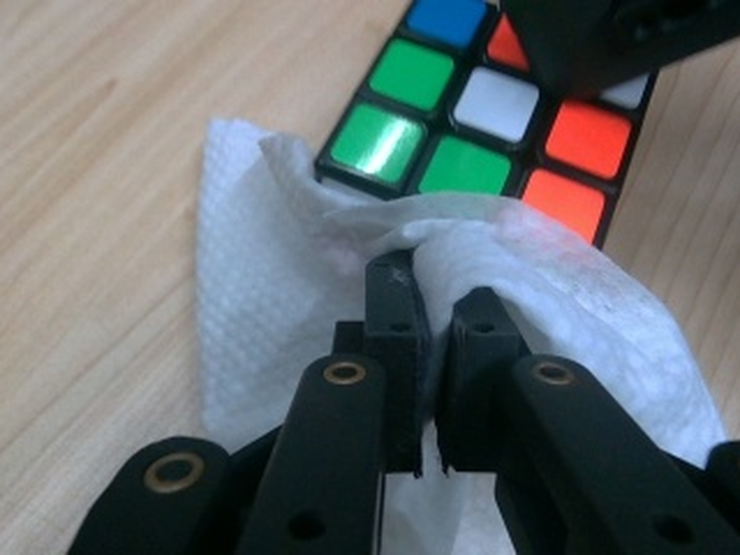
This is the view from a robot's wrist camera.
Input: Depth-wise, which is further back, the point at (x=95, y=322) or the point at (x=257, y=33)?
Output: The point at (x=257, y=33) is further.
Input: what depth is the point at (x=114, y=313) at
Measure in mm.
Output: Depth: 145 mm.
Input: So how far away from us is the point at (x=558, y=179) in this picture? Measure in mm.
Output: About 96 mm.
Input: How far does the camera sit from the point at (x=692, y=257)? Measure in mm.
Output: 149 mm, roughly.
Input: Find the distance between the point at (x=306, y=61) and the camera. Measure in mm.
Output: The point at (x=306, y=61) sits about 177 mm away.
Input: i need the depth for the point at (x=28, y=512)
Measure in mm.
Output: Roughly 126 mm from the viewpoint.
